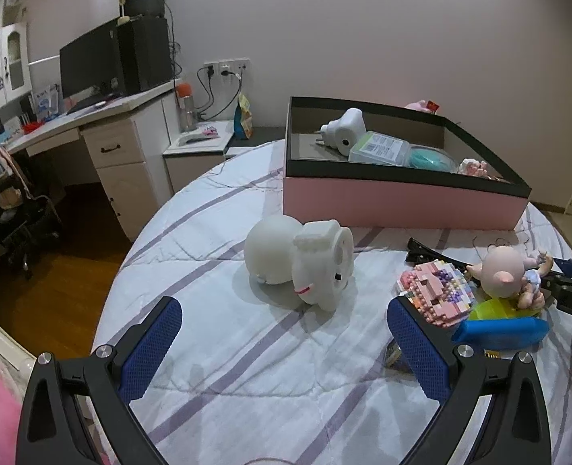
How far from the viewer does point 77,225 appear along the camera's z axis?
1276mm

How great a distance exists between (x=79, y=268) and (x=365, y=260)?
1484 millimetres

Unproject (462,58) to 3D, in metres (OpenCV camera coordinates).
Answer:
(1.028, -0.995, 0.880)

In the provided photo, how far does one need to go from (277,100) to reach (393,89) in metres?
0.64

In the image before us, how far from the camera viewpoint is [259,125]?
1276 millimetres

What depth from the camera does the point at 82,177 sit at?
1529 mm

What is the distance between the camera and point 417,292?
0.452 ft

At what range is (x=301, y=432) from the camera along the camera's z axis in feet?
0.30

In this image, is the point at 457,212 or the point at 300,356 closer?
the point at 300,356

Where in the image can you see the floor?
(47, 284)

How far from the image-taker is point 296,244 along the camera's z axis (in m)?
0.14

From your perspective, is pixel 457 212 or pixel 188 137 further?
pixel 188 137

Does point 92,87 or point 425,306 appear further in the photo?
point 92,87

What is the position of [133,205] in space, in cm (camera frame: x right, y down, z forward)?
(-71.0, -12.4, 99.6)

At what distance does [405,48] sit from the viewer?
0.92m

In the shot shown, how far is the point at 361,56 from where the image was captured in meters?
0.99

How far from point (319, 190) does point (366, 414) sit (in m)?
0.15

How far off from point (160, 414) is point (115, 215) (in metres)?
1.65
